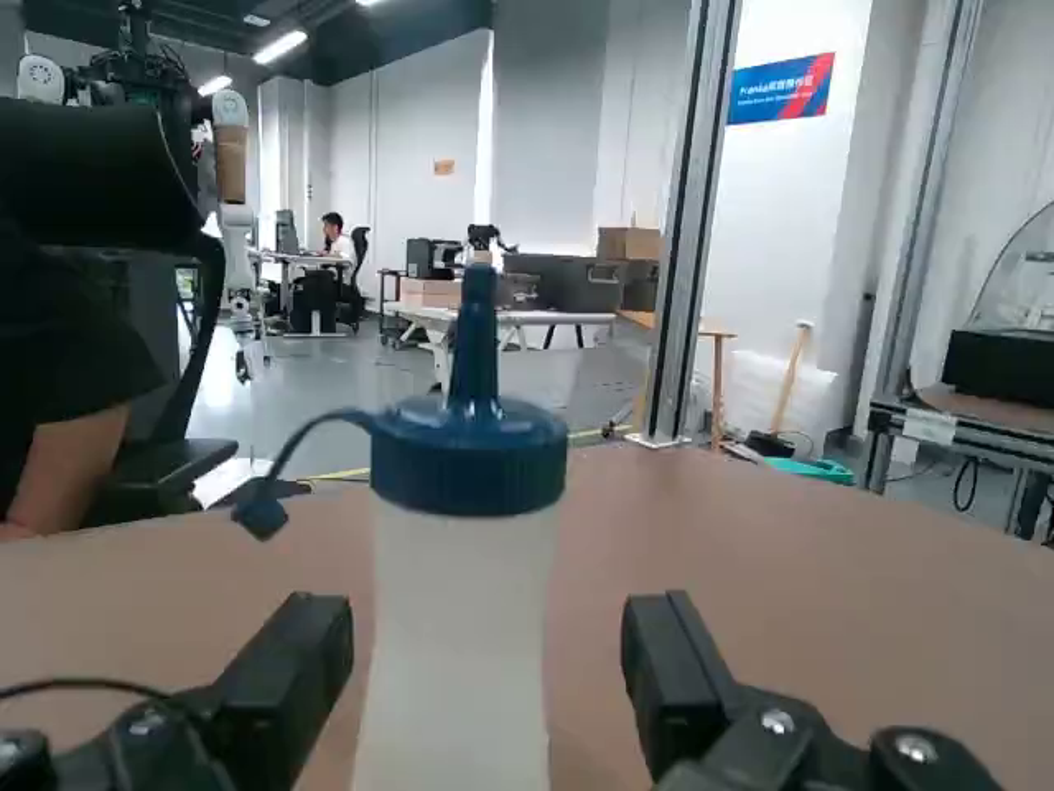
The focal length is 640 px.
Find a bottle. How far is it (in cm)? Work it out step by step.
Position in the image: (457, 659)
Edges: (376, 525), (555, 535)
Size in the image = √((555 - 376)² + (535 - 525)²) = 179 px
Physical size ≈ 4.8 cm
Distance = focal length · physical size / size in the image = 640 · 4.8 / 179 = 17.2 cm
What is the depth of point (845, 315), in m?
3.476
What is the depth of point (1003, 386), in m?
1.221
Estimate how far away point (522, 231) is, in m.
5.580
